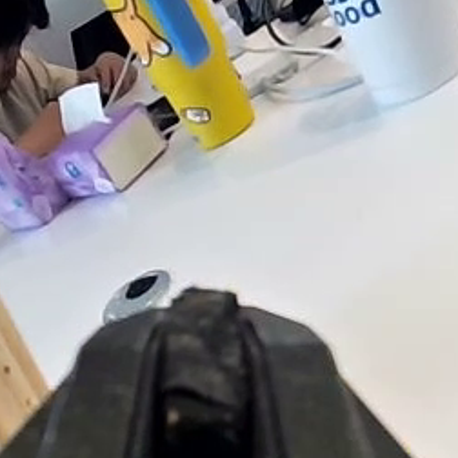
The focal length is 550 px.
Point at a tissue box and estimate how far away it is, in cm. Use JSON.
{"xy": [102, 157], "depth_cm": 61.2}
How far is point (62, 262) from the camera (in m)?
0.55
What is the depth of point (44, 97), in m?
1.24
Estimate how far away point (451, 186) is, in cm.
30.0
